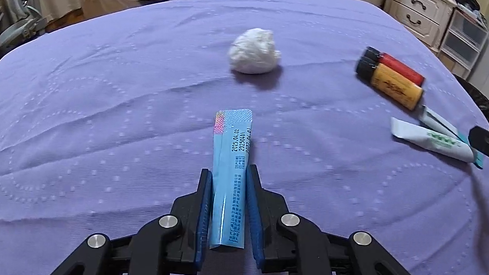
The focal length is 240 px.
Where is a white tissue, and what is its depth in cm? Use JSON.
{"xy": [253, 53], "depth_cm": 18.5}
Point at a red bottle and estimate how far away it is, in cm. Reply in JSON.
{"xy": [375, 55], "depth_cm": 20.1}
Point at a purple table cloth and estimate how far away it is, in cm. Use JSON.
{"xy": [82, 135], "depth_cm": 16.6}
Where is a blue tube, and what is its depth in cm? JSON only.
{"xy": [232, 125], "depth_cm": 14.1}
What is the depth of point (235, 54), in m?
0.20
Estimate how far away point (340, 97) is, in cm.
18.5
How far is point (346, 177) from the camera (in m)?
0.14
